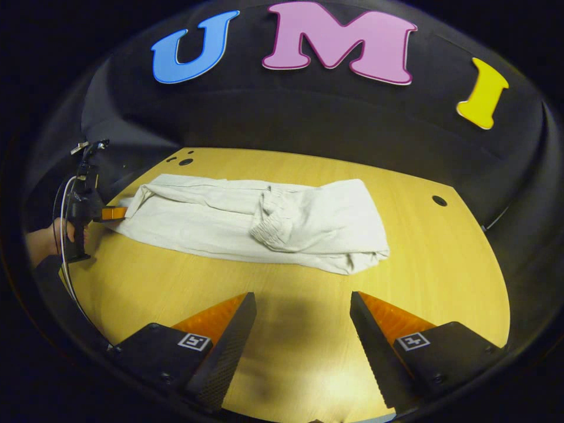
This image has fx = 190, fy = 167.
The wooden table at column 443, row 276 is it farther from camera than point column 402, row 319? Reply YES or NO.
YES.

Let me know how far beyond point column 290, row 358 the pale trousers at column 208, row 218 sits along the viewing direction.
by 8.0 inches

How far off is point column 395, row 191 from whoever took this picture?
I'd say 18.7 inches.

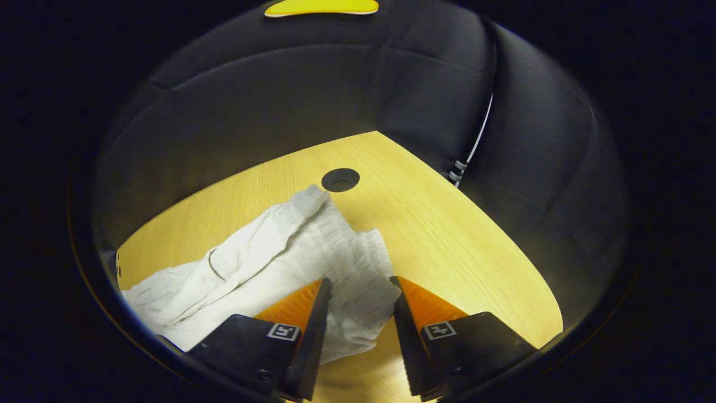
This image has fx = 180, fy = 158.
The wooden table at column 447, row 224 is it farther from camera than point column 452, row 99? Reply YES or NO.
NO.

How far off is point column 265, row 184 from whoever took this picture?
I'd say 10.2 inches.

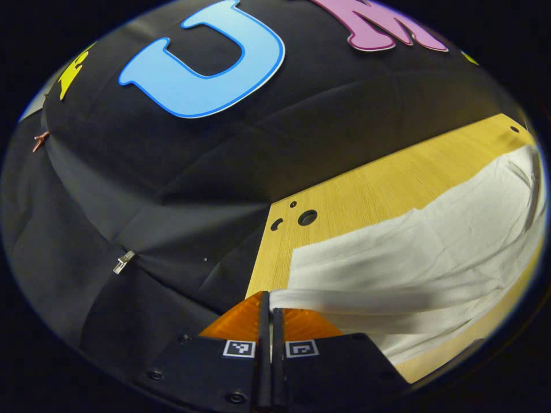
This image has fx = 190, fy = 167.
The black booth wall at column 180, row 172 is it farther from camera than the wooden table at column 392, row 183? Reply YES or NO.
YES.

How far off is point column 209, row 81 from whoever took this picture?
I'd say 10.0 inches.

